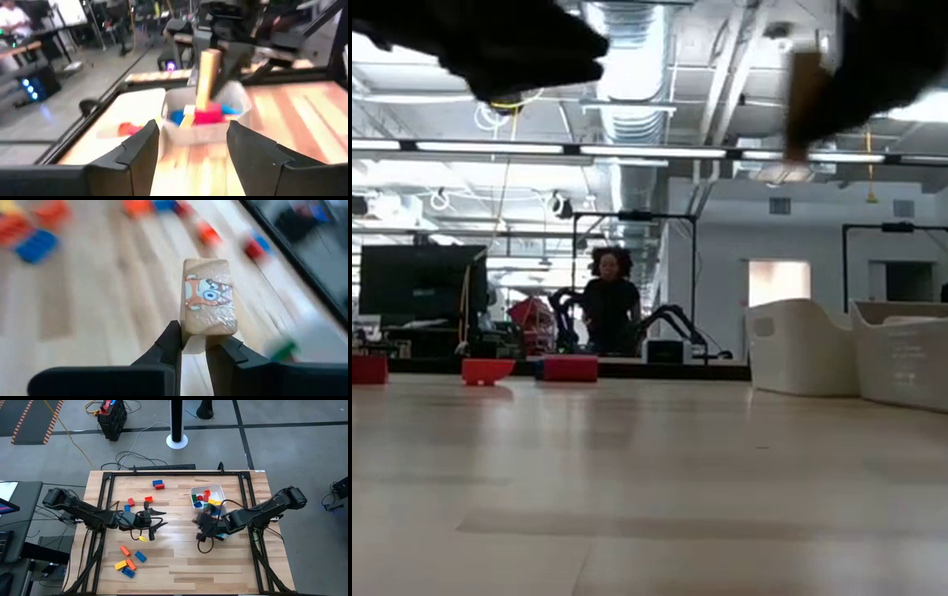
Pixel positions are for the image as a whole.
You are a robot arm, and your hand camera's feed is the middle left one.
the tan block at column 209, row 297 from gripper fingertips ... 40 mm
